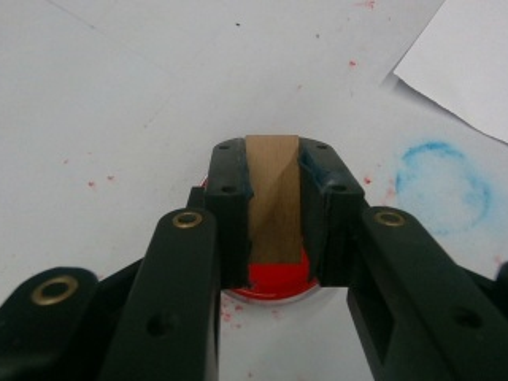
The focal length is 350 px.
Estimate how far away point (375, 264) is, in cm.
7.1
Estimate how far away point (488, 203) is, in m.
0.17
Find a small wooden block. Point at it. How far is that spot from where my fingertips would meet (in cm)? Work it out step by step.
Where the fingertips would meet: at (267, 175), depth ~ 10.8 cm
Small wooden block: at (273, 207), depth ~ 10.0 cm
Forward = object depth - fingertip depth = 10.0 - 10.8 = -0.8 cm
Right of the fingertips ~ 0.1 cm
Down from the fingertips ~ 0.9 cm
Straight-line distance = sqrt(forward**2 + right**2 + down**2) = sqrt((-0.8)**2 + 0.1**2 + 0.9**2) = 1.2 cm
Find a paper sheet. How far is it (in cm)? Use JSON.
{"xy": [496, 59], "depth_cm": 19.0}
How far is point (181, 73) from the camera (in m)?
0.21
